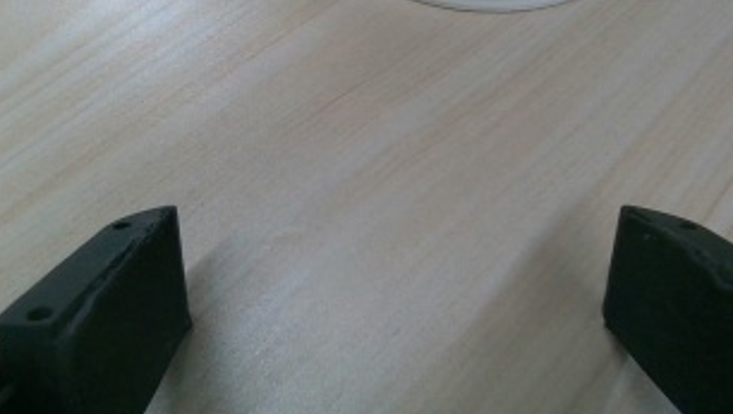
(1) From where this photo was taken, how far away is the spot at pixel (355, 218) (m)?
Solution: 0.113 metres
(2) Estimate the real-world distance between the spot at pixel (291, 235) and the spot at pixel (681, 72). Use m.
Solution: 0.108 metres
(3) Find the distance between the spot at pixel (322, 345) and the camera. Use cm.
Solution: 10.0 centimetres
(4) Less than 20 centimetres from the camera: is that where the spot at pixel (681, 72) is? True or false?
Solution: true
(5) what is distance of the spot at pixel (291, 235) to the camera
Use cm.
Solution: 11.1 centimetres
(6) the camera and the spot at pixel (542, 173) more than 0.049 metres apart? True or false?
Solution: true
